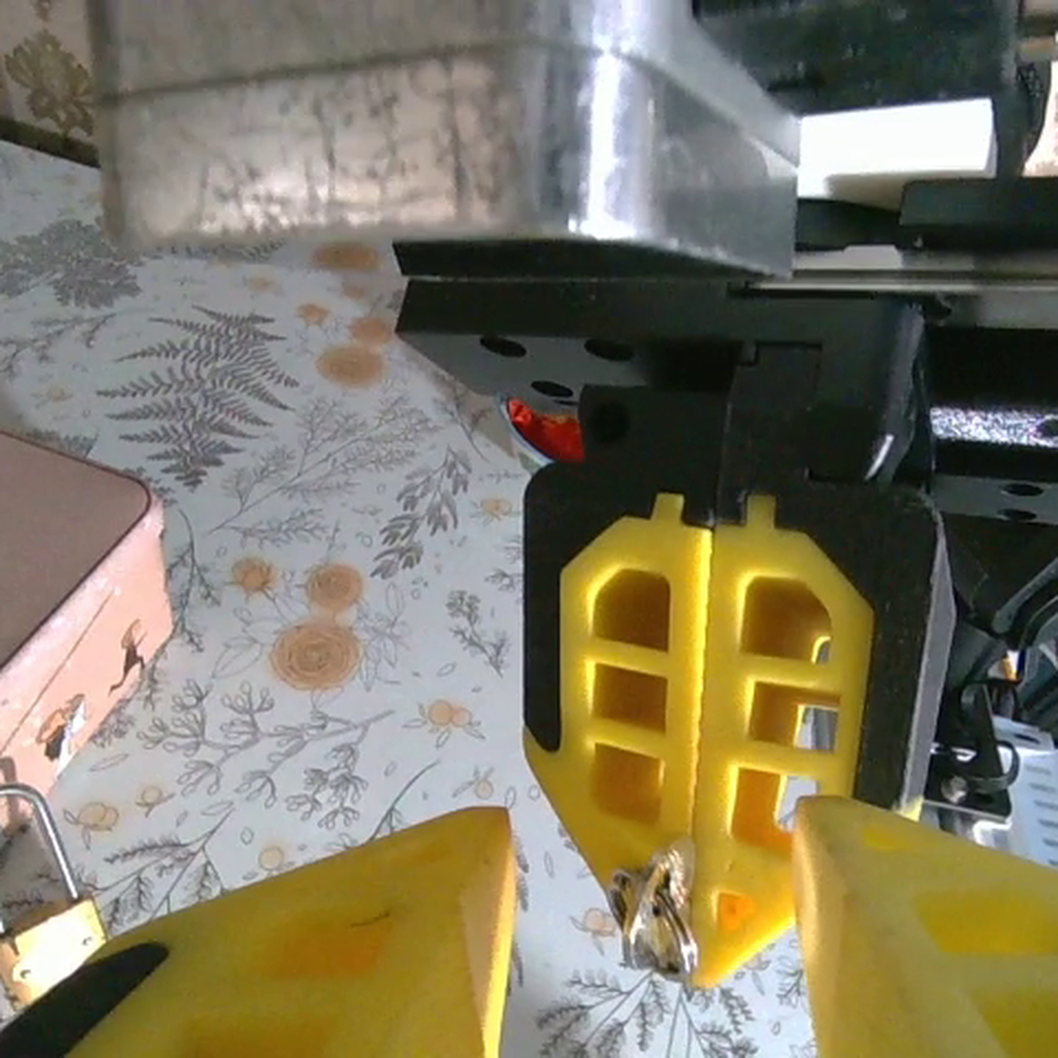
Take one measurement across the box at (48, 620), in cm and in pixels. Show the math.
True size ≈ 13.1 cm
Edge pixels: (48, 450), (48, 790)
Size in pixels = 790 − 450 = 340 px
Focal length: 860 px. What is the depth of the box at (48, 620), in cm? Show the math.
Depth = focal length × true size / size in pixels = 860 × 13.1 / 340 = 33.1 cm
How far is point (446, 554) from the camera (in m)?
0.465
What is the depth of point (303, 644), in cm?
40.5
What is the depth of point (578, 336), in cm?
10.8
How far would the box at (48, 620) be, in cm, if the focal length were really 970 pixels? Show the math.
Depth = focal length × true size / size in pixels = 970 × 13.1 / 340 = 37.4 cm
